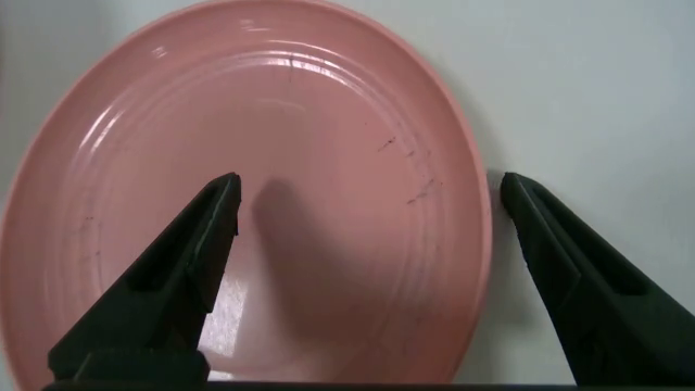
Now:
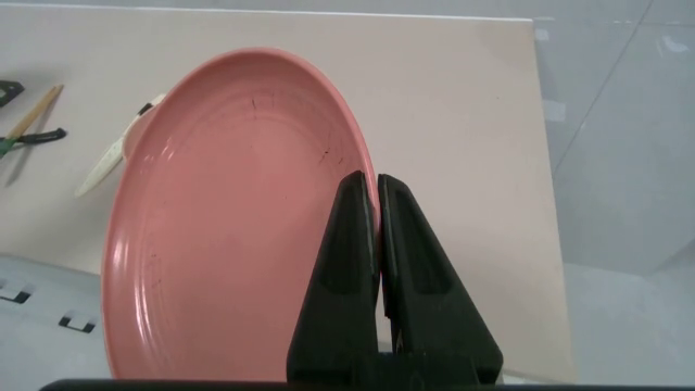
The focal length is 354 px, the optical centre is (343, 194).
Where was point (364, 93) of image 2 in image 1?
out of view
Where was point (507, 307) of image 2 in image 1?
out of view
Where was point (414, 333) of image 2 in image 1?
on the gripper
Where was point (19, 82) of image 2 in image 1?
out of view
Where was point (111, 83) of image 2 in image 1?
out of view
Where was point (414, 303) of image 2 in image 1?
on the gripper
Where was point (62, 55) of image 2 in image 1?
out of view
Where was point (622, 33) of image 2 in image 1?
out of view
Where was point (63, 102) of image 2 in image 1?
out of view
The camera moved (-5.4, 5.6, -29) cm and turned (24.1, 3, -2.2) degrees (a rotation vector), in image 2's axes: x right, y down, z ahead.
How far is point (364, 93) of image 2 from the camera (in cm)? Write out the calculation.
Match in image 1: out of view, so can't triangulate
Estimated depth ≈ 56.4 cm
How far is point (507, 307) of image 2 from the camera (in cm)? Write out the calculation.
Match in image 1: out of view, so can't triangulate
Estimated depth ≈ 32.9 cm
